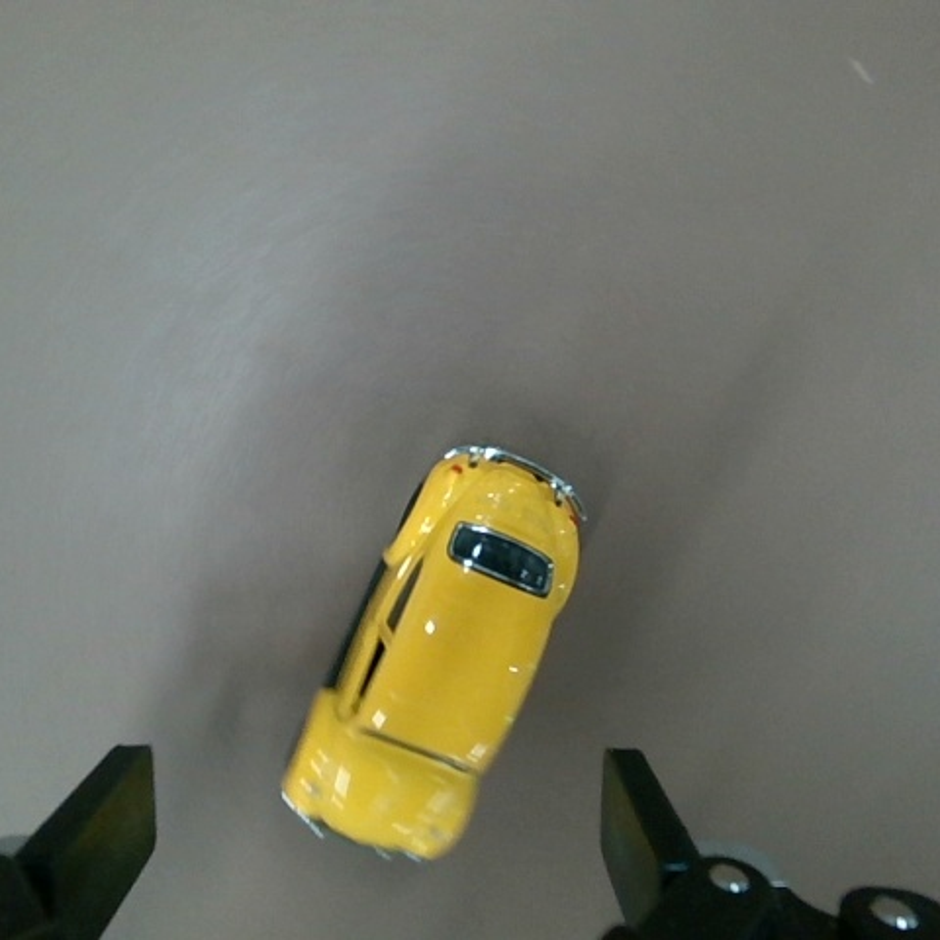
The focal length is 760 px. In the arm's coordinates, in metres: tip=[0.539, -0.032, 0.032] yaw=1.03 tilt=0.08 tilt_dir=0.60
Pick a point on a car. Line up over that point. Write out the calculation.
Car: pixel (416, 705)
Going straight down, the gripper lands at: (381, 765)
Gap right in the picture ~ 0.008 m
Gap up in the picture ~ 0.016 m
Picture right, in the arm's axes = (cos(yaw), sin(yaw)) = (cos(1.03), sin(1.03)) = (0.515, 0.857)
Picture up, in the arm's axes = (-sin(yaw), cos(yaw)) = (-0.857, 0.515)
Move = gap right * picture right + gap up * picture up = 0.008 * (0.515, 0.857) + 0.016 * (-0.857, 0.515) = (-0.010, 0.015) m
Target = tip + move = (0.539, -0.032) + (-0.010, 0.015) = (0.529, -0.017) m
Length of the move = sqrt((-0.010)**2 + 0.015**2) = 0.018 m
Lined up before the move (within 0.02 m)? 0.018 < 0.02, so yes
